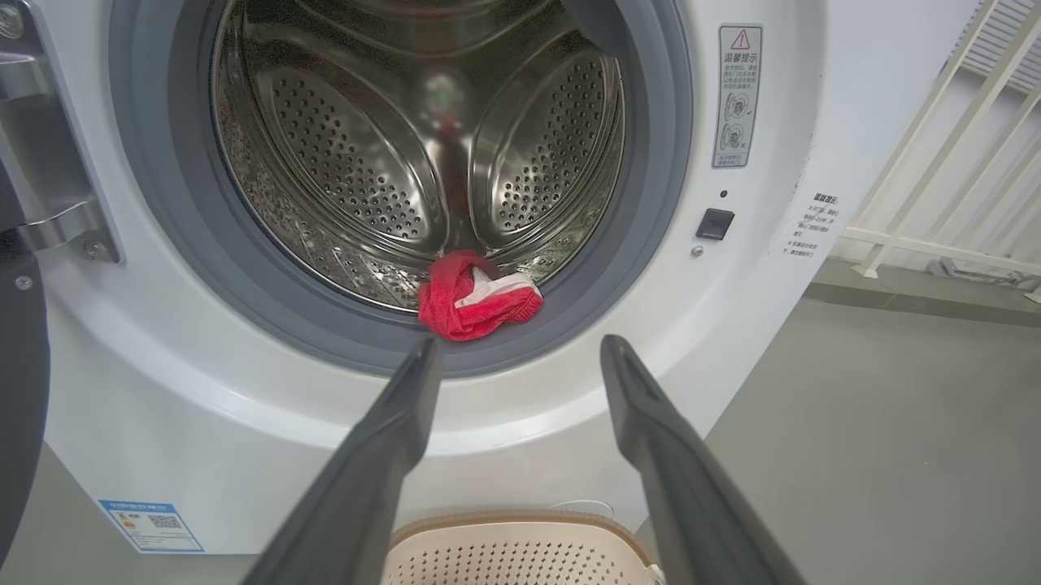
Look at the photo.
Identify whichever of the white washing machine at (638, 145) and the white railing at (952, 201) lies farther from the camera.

The white railing is further.

